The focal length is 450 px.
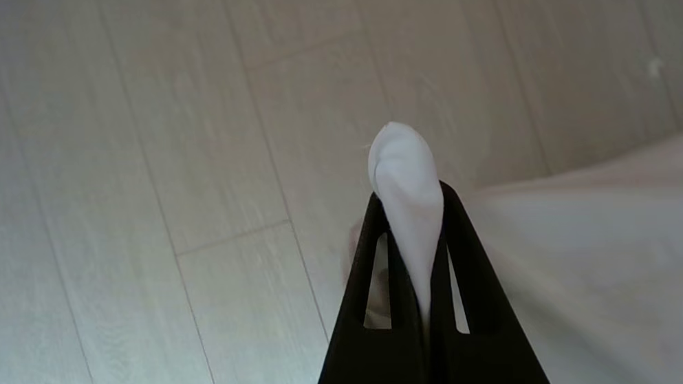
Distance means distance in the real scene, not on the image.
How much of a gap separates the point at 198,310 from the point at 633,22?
31.00 inches

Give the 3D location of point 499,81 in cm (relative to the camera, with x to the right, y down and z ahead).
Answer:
(23.3, -16.2, 64.9)

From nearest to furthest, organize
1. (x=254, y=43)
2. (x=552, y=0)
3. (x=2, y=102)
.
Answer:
1. (x=552, y=0)
2. (x=254, y=43)
3. (x=2, y=102)

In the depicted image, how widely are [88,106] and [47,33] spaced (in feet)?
0.454

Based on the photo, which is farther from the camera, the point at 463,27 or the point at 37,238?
the point at 37,238

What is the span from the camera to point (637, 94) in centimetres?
61.2

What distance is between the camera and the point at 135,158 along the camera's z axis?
74.5 cm

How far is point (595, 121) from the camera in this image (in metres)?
0.622

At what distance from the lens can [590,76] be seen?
0.622 metres

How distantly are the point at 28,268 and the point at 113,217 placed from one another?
0.180 metres

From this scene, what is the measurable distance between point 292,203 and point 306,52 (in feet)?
0.769

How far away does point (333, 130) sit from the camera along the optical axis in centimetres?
69.7

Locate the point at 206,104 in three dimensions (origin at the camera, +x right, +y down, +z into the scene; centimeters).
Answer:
(-21.3, -13.8, 72.7)

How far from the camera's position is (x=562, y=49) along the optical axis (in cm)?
62.8

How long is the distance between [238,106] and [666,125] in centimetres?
63.5

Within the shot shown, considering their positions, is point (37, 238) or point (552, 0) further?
point (37, 238)

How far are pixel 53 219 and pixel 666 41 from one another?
988 mm

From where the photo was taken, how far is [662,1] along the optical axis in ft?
1.980

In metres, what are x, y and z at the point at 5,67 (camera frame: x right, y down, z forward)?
(-0.555, -0.205, 0.781)

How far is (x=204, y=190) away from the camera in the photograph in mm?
729

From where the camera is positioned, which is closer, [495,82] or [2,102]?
[495,82]

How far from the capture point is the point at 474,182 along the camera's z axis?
0.658 m

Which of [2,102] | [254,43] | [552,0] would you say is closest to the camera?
[552,0]
